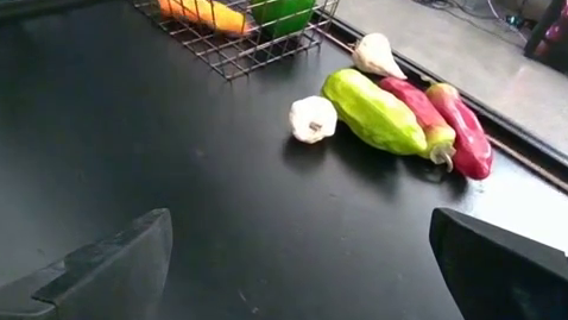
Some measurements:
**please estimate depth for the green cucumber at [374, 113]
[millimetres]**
approximately 364 millimeters

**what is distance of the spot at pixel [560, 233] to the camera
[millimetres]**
approximately 352 millimeters

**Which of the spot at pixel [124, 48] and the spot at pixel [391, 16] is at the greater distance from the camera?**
the spot at pixel [391, 16]

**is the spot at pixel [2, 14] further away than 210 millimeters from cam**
yes

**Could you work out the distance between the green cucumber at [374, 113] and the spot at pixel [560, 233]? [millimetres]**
approximately 197 millimeters

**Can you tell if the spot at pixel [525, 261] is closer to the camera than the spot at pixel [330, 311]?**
yes

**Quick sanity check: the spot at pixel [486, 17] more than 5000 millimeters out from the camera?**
no

